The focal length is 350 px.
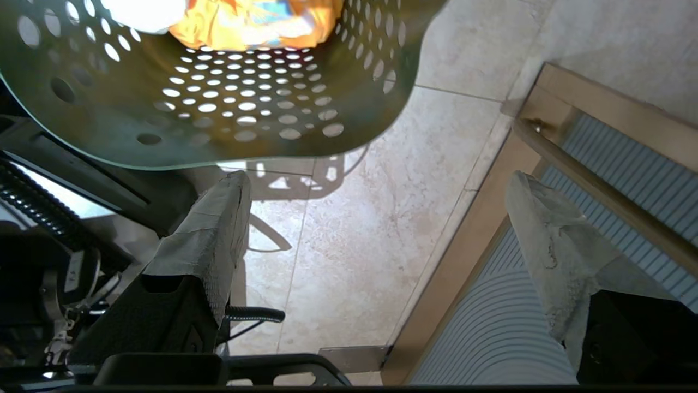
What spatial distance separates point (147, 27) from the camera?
1.123ft

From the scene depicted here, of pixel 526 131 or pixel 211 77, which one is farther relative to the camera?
pixel 526 131

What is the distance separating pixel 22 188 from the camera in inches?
13.64

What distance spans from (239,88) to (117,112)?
0.14 m

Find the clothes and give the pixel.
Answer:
(251, 27)

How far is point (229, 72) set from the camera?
45.3cm

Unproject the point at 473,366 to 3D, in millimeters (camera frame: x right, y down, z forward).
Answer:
(248, 338, 708)

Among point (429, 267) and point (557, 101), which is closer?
point (557, 101)

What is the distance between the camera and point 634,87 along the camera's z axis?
73.7 centimetres

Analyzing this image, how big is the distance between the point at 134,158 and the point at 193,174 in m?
0.35

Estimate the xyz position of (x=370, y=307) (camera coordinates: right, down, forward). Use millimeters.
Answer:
(52, 273, 892)

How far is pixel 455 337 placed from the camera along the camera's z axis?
76.9 centimetres

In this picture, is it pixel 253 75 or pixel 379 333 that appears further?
pixel 379 333

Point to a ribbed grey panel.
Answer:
(524, 333)

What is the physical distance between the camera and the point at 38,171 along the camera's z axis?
0.36 m

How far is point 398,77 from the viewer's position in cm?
30.2

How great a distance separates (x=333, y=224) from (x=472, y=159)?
318 millimetres

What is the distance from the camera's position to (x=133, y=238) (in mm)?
421

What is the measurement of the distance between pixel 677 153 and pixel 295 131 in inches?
18.19
